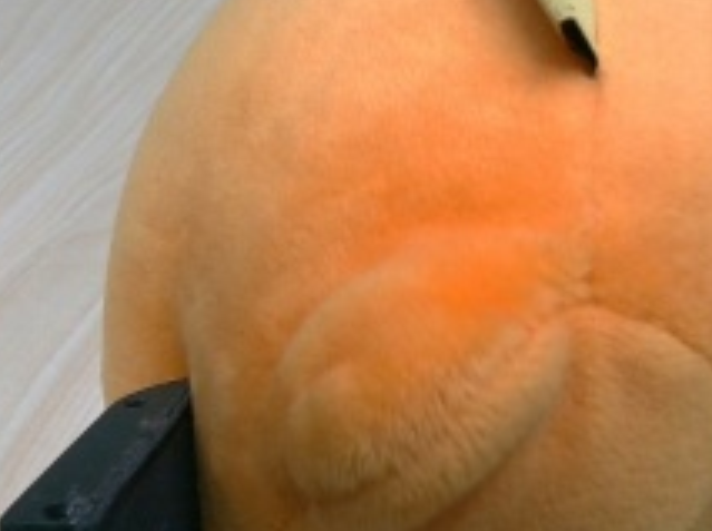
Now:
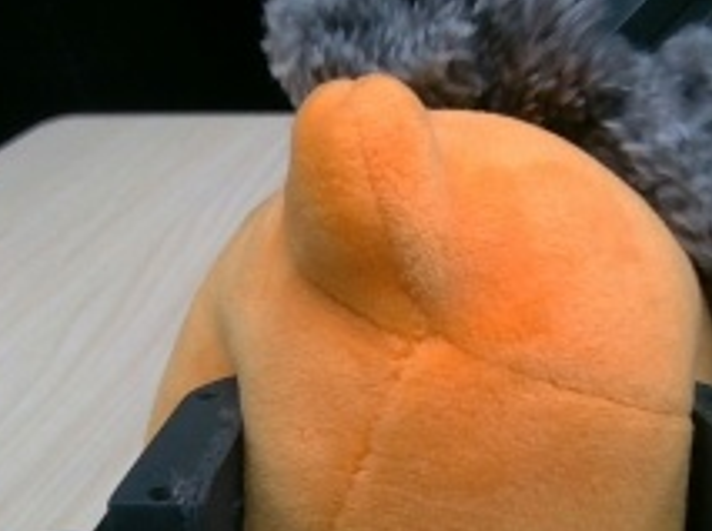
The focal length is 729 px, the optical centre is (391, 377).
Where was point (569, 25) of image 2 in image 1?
out of view
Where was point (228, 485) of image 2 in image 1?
on the gripper
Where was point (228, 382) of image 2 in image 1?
on the gripper
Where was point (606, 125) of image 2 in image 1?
moved
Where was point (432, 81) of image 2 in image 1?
out of view
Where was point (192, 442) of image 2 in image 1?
on the gripper
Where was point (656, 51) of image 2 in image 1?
out of view
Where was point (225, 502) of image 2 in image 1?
on the gripper
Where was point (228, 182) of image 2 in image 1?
out of view
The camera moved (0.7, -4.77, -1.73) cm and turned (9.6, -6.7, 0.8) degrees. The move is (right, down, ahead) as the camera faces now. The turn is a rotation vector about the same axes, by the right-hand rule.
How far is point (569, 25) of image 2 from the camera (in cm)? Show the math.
Match in image 1: out of view, so can't triangulate
Depth ≈ 10.8 cm
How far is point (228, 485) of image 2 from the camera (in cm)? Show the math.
Match in image 1: it moves with the camera, so can't triangulate
Depth ≈ 7.9 cm
